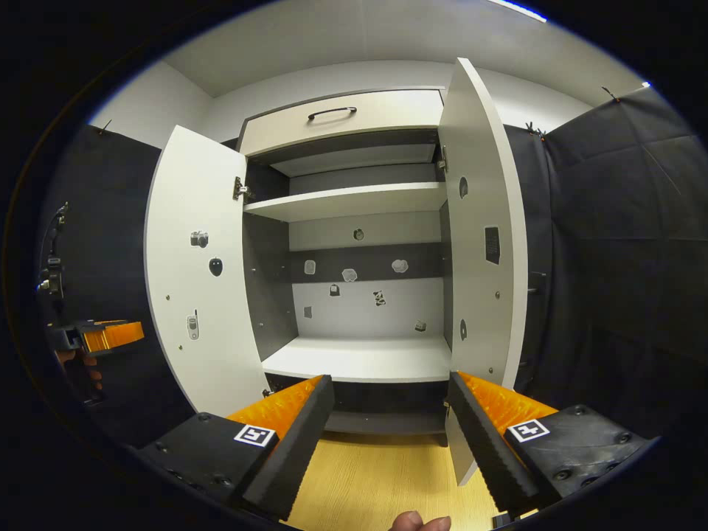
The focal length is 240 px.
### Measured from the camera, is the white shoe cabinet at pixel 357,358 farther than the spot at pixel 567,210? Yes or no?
no

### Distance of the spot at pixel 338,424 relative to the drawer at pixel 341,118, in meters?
About 0.922 m.

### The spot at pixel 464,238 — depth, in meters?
The depth is 0.337 m.

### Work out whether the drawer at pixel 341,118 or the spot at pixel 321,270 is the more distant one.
The spot at pixel 321,270, it's more distant.

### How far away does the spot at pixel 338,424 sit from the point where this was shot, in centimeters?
It's roughly 56.8 cm from the lens.

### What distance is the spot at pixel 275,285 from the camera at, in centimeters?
Close to 68.0 cm.

